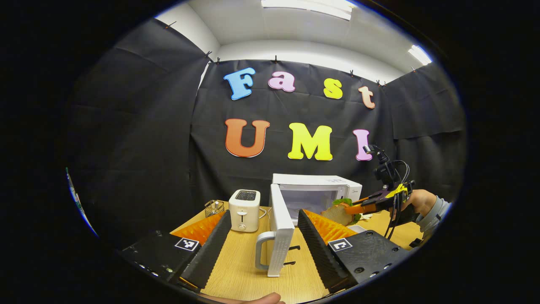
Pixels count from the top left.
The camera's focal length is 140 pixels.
**Question:** which is deeper the spot at column 233, row 247 or the spot at column 327, row 64
**Answer:** spot at column 327, row 64

**Question:** How far is the spot at column 263, row 58 from me, looking through this camera? Measure in cm. A rough figure will do. Digits only.
**Answer:** 99

**Question:** Which object has the greater depth, the spot at column 292, row 122 or the spot at column 252, row 245?
**Answer:** spot at column 292, row 122

